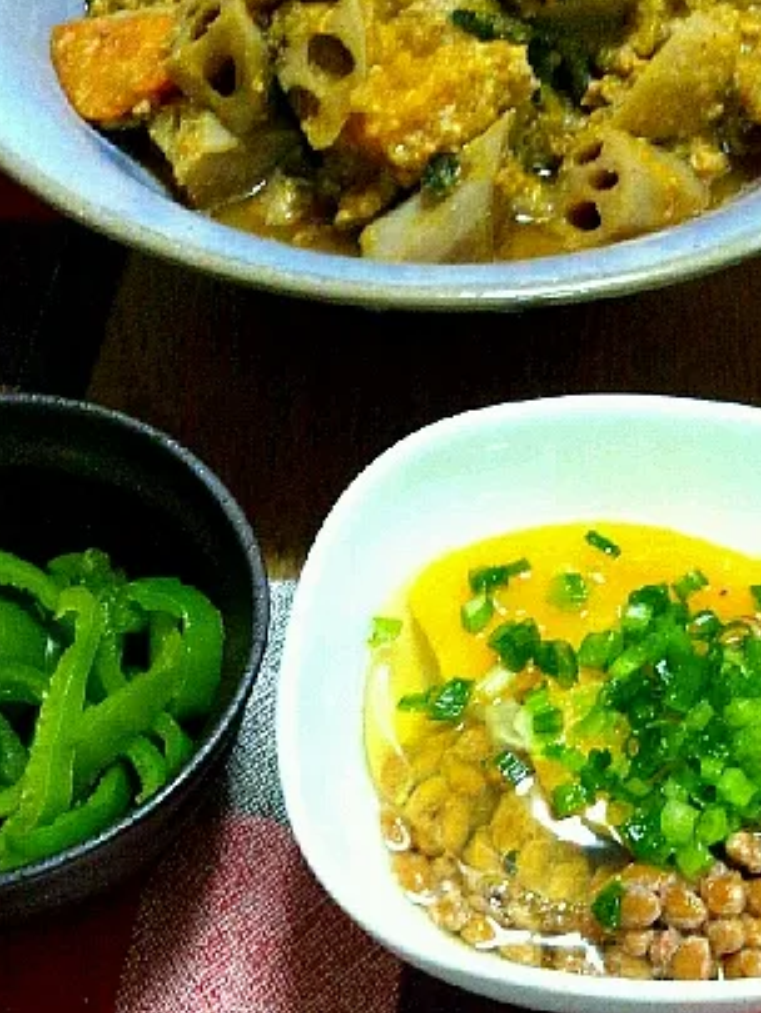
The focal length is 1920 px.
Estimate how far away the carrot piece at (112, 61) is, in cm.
47.5
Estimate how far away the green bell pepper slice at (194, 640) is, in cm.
36.3
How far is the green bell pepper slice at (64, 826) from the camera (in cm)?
34.0
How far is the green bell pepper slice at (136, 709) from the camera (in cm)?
35.2
